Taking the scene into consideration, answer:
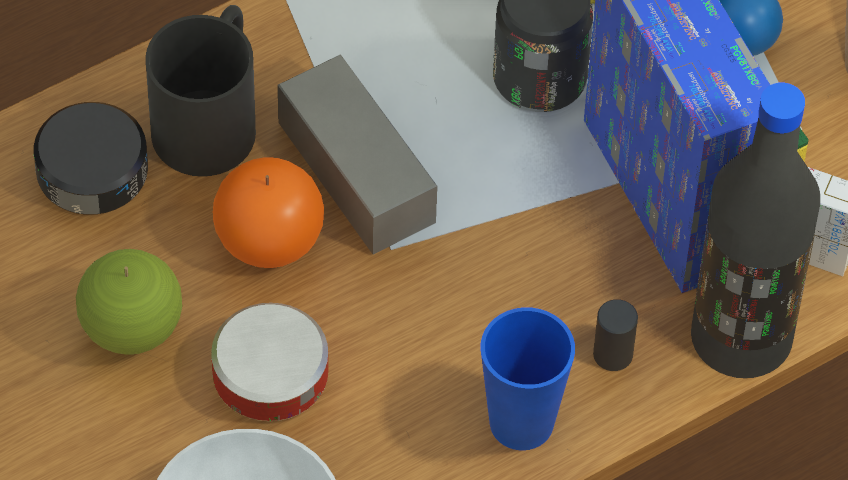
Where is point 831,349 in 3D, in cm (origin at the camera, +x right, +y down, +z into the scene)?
(30.3, 8.1, 275.2)

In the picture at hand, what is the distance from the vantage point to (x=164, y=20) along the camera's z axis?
3.67 metres

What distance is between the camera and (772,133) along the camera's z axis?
8.211ft

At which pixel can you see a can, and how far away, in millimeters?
(270, 361), 2684 millimeters

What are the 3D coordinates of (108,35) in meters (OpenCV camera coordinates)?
(-0.312, -0.202, 3.659)

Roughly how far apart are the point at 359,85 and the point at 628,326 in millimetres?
289

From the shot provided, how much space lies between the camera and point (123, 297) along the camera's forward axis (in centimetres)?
267.2

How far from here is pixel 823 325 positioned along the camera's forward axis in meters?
2.75

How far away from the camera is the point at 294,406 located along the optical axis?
8.803 feet

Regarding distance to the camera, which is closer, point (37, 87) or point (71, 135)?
point (71, 135)

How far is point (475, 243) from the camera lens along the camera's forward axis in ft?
9.14

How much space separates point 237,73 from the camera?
9.231 ft

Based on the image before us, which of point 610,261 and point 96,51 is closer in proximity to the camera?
point 610,261

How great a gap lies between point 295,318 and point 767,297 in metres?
0.35

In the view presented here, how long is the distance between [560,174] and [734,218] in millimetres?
276

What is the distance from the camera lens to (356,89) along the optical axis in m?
2.79

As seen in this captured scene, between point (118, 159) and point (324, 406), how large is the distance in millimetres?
251

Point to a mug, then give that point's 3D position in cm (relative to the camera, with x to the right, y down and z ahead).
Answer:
[202, 93], at (-17.0, -11.3, 285.0)
